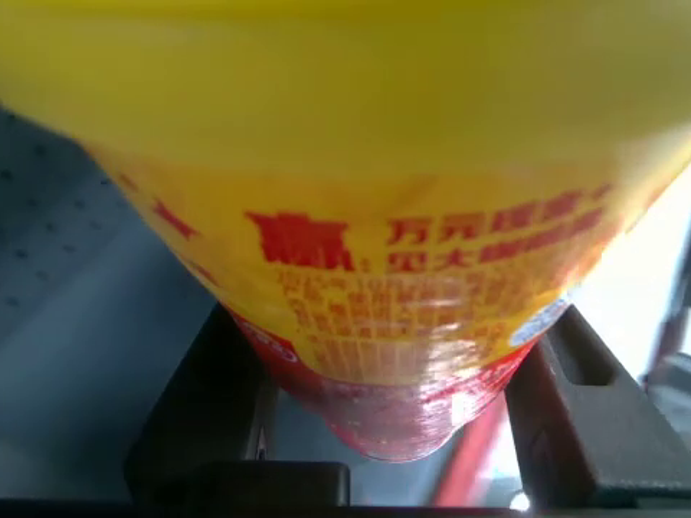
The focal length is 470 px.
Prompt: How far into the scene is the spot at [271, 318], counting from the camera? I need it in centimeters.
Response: about 5.9 cm

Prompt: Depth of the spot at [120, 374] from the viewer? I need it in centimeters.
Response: about 29.8 cm

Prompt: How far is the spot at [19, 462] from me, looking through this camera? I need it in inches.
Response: about 10.5 in

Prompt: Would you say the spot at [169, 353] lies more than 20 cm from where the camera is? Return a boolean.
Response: true

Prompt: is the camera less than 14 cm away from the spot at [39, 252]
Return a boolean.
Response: false

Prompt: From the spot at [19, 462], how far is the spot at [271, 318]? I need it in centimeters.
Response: about 29.5 cm

